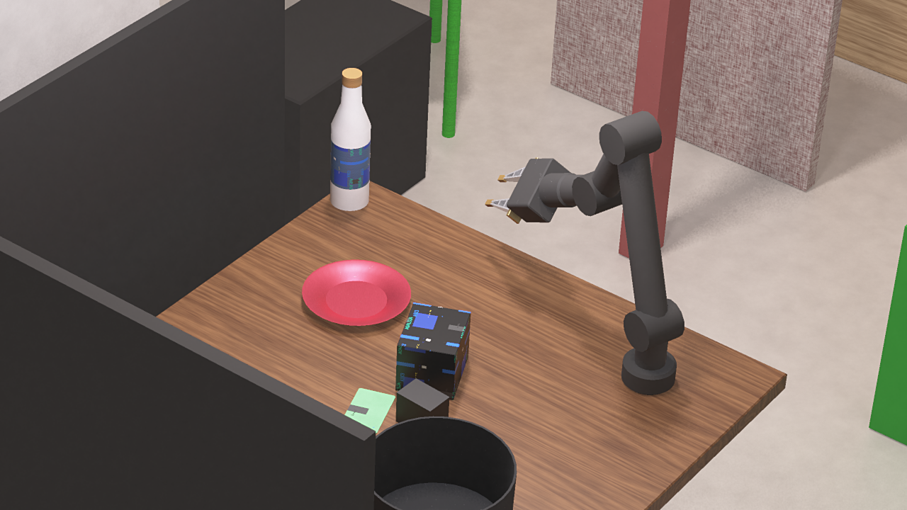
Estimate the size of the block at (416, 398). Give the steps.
Actual size ≈ 7.0 cm
Opposite edges: (396, 401), (447, 396)
Size in pixels = √((447 − 396)² + (401 − 396)²) = 51 px
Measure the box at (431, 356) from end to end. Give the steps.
Actual size ≈ 11.6 cm
Opposite edges: (427, 384), (440, 306)
Size in pixels = √((440 − 427)² + (384 − 306)²) = 79 px
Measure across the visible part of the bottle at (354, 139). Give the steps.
Actual size ≈ 5.9 cm
Opposite edges: (331, 139), (369, 139)
Size in pixels = 369 − 331 = 38 px
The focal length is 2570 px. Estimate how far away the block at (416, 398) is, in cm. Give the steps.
Distance = focal length × actual size / size in pixels = 2570 × 7.0 / 51 = 352.7 cm
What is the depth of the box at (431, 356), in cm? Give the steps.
Distance = focal length × actual size / size in pixels = 2570 × 11.6 / 79 = 377.4 cm
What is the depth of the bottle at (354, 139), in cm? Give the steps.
Distance = focal length × actual size / size in pixels = 2570 × 5.9 / 38 = 399.0 cm
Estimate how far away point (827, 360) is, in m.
4.871
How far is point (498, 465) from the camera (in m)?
3.370
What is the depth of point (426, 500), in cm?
341.2
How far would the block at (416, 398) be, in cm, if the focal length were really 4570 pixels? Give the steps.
Distance = focal length × actual size / size in pixels = 4570 × 7.0 / 51 = 627.3 cm
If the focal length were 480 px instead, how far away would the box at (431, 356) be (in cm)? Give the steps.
Distance = focal length × actual size / size in pixels = 480 × 11.6 / 79 = 70.5 cm
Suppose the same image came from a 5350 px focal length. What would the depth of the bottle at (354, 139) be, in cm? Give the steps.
Distance = focal length × actual size / size in pixels = 5350 × 5.9 / 38 = 830.7 cm
